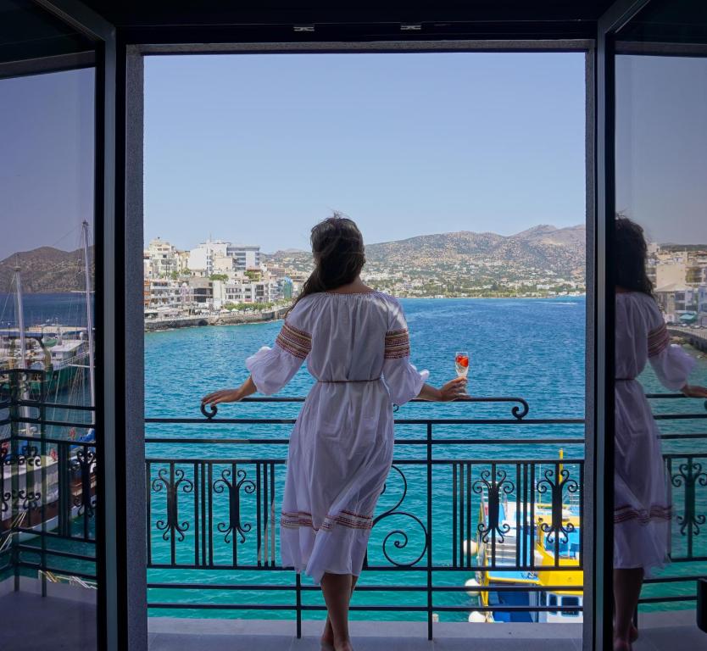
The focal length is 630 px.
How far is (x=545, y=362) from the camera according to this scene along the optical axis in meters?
29.1

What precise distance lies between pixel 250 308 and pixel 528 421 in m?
4.50

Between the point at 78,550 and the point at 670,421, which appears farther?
the point at 78,550

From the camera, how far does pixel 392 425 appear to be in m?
2.25

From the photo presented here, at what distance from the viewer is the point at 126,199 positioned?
7.25 ft

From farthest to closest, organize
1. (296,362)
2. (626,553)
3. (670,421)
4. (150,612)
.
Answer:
(150,612) > (296,362) > (626,553) > (670,421)

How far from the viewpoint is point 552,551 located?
9.55 m

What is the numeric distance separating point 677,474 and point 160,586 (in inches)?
83.7

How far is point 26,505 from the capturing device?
160cm

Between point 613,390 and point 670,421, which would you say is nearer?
point 670,421

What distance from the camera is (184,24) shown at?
2.12 m

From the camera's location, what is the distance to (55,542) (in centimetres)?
177

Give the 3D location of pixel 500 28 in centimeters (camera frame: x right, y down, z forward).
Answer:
(49, -99, 210)

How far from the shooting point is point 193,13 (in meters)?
2.09

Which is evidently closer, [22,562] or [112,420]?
[22,562]

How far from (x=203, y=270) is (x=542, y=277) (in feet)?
45.5

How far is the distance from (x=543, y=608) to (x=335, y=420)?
1040 millimetres

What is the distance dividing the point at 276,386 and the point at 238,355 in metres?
27.0

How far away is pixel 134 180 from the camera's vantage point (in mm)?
2227

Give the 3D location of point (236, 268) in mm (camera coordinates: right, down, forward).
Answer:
(-1180, -579, 6387)

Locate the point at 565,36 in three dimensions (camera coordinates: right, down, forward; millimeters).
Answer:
(707, -964, 2100)

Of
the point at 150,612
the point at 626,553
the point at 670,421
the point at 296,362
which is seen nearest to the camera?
the point at 670,421

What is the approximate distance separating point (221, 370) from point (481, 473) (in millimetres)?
23996
